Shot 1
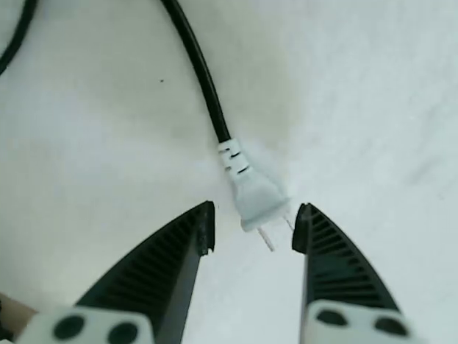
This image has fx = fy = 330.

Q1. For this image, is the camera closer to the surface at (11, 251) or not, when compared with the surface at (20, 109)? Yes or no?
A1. No

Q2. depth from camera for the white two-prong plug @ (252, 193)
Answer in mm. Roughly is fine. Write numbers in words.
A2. One hundred forty-four millimetres

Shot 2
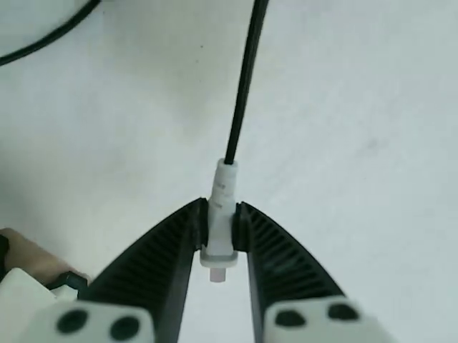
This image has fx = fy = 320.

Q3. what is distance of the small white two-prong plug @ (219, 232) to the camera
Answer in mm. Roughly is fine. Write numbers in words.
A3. One hundred thirty-one millimetres

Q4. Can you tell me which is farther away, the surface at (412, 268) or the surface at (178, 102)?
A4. The surface at (412, 268)

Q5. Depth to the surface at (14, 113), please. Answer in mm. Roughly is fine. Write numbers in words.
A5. One hundred sixty-six millimetres

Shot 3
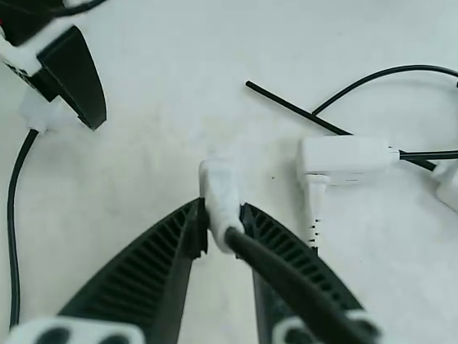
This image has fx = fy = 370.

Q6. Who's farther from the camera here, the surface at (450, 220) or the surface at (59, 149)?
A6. The surface at (59, 149)

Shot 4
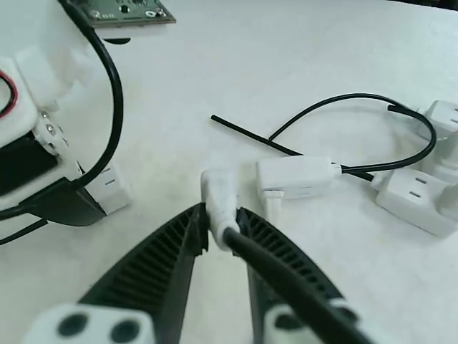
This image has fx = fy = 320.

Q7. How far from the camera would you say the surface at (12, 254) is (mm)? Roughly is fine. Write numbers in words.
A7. Two hundred twenty-three millimetres

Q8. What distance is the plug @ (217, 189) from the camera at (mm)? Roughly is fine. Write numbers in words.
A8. One hundred thirty-seven millimetres

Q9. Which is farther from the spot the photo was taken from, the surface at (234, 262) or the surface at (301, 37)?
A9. The surface at (301, 37)

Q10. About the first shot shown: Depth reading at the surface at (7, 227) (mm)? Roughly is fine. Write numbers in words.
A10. One hundred fifty-four millimetres

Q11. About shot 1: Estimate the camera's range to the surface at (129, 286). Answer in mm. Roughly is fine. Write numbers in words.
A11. Ninety millimetres

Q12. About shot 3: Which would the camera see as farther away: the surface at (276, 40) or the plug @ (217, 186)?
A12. The surface at (276, 40)

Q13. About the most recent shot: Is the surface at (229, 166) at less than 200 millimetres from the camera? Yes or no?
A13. No

